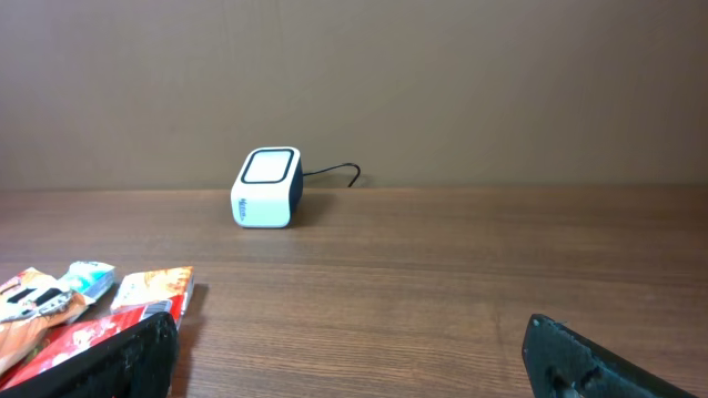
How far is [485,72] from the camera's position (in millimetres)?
546

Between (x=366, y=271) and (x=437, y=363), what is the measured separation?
0.143 m

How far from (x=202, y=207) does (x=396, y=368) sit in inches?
17.74

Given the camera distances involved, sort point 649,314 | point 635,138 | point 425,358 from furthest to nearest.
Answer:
1. point 635,138
2. point 649,314
3. point 425,358

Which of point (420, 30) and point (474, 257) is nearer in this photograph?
point (474, 257)

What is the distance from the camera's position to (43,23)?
2.008ft

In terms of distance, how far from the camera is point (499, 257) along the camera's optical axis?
426mm

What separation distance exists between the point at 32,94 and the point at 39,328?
0.584 meters

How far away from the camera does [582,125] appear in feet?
1.834

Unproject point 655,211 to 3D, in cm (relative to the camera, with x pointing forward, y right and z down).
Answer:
(49.6, 41.6, 1.7)

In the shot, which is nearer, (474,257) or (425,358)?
(425,358)

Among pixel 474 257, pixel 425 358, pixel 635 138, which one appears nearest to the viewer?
pixel 425 358

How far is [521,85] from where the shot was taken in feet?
1.795

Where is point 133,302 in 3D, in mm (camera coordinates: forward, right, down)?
(359, -222, 104)

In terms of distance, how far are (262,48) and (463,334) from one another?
0.509 m

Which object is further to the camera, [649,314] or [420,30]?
[420,30]

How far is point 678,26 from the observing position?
1.593 feet

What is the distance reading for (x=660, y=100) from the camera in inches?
20.76

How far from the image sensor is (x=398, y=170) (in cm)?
63.6

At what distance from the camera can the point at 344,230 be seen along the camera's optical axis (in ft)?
1.680

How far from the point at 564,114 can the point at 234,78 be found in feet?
1.757

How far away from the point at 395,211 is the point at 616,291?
28.7 cm

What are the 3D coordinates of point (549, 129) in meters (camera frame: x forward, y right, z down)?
(0.568, 0.310, -0.111)
